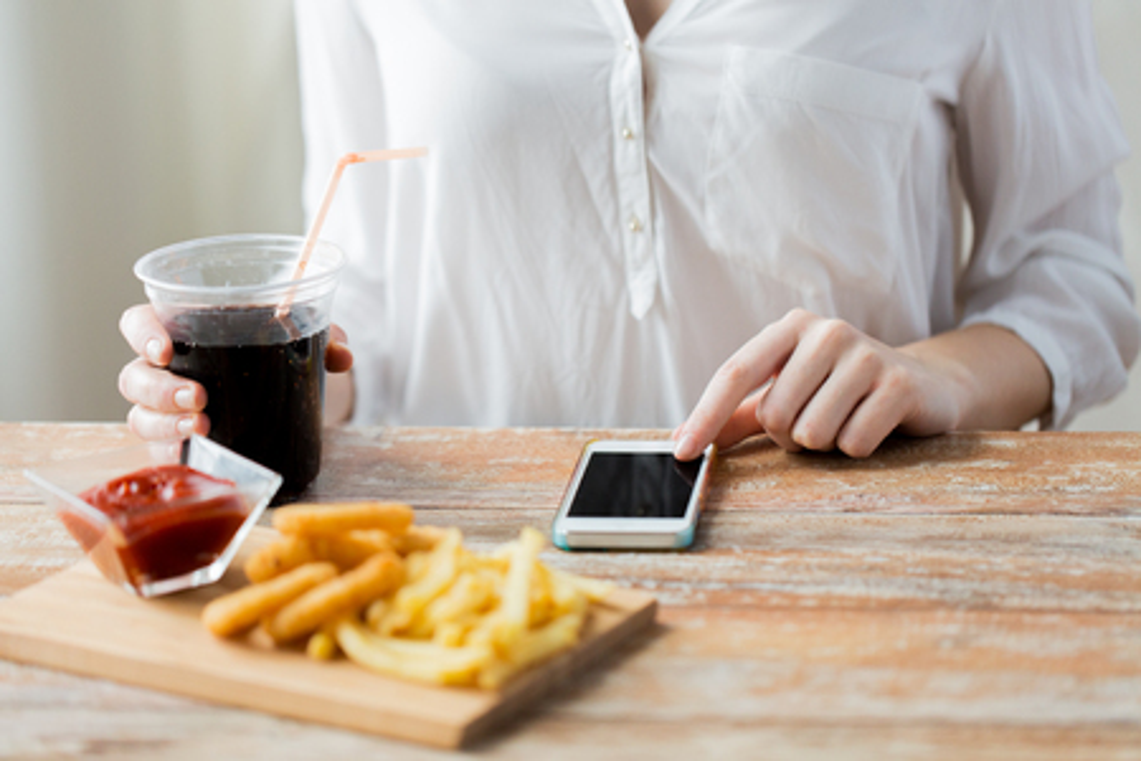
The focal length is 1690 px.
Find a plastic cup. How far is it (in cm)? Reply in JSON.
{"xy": [252, 341], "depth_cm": 77.0}
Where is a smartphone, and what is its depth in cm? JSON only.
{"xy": [632, 498], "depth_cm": 77.5}
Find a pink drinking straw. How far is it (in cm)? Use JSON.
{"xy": [325, 209], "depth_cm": 80.4}
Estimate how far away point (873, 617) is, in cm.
67.7
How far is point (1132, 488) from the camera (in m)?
0.801
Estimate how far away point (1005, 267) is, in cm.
102.8
